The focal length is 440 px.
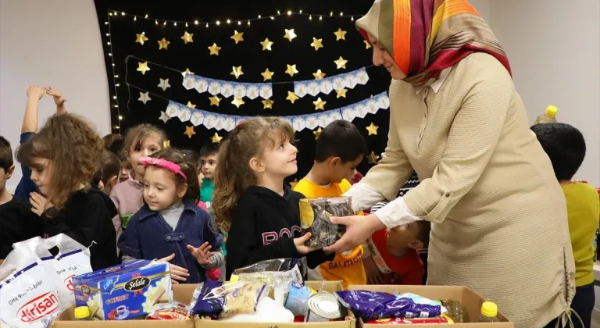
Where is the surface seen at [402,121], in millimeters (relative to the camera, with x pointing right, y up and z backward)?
(349, 145, -1508)

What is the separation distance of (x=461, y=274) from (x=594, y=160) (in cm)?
240

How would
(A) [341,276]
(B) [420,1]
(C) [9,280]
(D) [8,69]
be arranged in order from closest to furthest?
1. (C) [9,280]
2. (B) [420,1]
3. (A) [341,276]
4. (D) [8,69]

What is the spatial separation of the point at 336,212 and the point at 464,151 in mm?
412

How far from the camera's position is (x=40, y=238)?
51.2 inches

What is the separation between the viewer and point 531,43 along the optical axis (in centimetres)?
385

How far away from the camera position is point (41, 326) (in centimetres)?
112

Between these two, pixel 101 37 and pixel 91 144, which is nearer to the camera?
pixel 91 144

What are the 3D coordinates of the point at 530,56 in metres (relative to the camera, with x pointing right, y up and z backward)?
(2.01, 0.94, -3.88)

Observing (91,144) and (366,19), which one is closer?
(366,19)

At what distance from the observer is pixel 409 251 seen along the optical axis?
2152mm

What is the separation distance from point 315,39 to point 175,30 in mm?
1393

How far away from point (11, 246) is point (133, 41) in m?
2.91

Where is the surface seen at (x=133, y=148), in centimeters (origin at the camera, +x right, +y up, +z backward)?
(-116, 11, -311)

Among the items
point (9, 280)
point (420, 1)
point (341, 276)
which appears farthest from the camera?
point (341, 276)

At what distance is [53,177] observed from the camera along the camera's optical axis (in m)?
1.88

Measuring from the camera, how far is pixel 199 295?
1.06m

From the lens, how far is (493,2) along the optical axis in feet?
14.7

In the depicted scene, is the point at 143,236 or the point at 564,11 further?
the point at 564,11

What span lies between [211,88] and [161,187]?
2519 mm

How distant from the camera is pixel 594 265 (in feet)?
8.46

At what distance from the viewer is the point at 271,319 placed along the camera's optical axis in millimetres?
978

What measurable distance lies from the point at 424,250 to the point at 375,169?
0.77m
